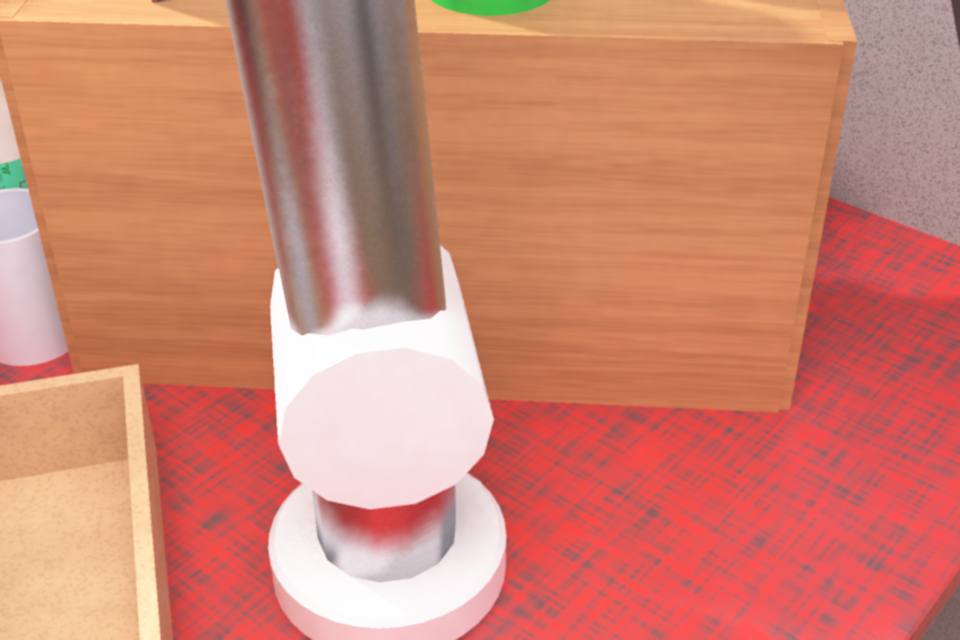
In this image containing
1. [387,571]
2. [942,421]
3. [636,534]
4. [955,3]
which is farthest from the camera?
[942,421]

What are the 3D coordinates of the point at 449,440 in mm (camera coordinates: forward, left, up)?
(685, 16, -63)

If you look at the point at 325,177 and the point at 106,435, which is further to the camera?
the point at 106,435

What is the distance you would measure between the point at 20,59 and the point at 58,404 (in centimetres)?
22.0

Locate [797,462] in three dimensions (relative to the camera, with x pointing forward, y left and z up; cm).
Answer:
(89.8, -21.6, -9.7)

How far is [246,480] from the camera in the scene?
2.908ft

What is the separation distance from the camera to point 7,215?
3.233 ft

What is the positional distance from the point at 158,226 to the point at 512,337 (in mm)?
251

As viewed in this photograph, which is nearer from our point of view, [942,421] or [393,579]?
[393,579]

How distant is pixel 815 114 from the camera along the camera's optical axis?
795 mm

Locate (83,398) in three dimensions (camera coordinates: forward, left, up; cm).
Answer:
(85.9, 25.8, -5.1)

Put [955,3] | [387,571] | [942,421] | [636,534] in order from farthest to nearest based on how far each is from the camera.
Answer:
[942,421]
[636,534]
[387,571]
[955,3]

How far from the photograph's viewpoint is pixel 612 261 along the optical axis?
2.856 feet

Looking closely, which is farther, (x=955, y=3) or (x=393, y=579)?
(x=393, y=579)

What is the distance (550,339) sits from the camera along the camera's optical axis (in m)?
0.91

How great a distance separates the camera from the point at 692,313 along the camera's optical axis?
2.925 ft

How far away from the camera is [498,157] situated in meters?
0.83

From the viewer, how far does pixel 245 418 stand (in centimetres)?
93.6

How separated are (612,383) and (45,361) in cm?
42.2

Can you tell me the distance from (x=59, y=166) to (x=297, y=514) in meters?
0.28

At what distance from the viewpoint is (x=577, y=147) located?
82.1 cm

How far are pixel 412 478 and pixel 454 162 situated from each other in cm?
22.9

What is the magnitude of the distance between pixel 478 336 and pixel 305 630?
24.4cm
